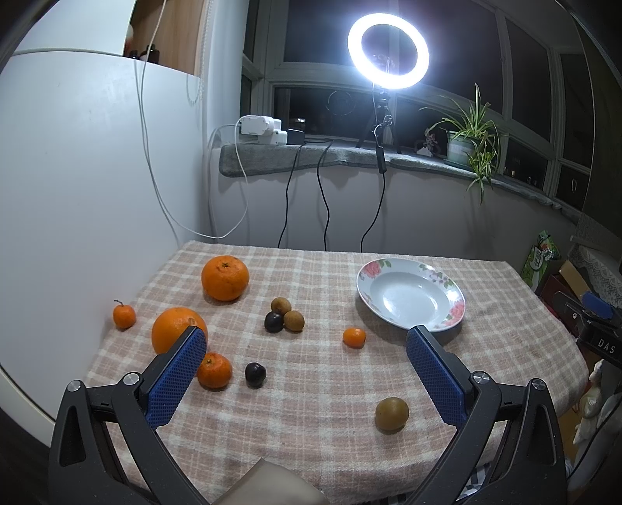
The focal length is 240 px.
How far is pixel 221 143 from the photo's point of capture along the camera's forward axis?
1.931 feet

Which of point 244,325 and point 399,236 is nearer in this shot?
point 244,325

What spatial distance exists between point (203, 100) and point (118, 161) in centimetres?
33.9

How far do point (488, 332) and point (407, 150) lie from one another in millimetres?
1119

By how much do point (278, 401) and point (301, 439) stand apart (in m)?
0.048

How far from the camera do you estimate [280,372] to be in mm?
240

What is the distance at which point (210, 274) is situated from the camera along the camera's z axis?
12.54 inches

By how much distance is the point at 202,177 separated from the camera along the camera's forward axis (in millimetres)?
565

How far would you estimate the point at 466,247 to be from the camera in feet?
2.169

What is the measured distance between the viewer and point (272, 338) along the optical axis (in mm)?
282

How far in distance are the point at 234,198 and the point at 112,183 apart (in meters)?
0.380

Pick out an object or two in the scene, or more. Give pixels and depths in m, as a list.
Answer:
- floral plate (367, 272): 0.371 m

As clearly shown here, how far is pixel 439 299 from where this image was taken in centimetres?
33.8

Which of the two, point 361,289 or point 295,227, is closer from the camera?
point 361,289

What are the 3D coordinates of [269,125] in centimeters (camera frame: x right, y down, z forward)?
(-8.9, -32.2, 51.2)

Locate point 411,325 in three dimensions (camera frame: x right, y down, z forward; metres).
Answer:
(0.146, 0.093, 0.300)

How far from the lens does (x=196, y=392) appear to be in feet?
0.661

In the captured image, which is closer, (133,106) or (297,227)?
(133,106)
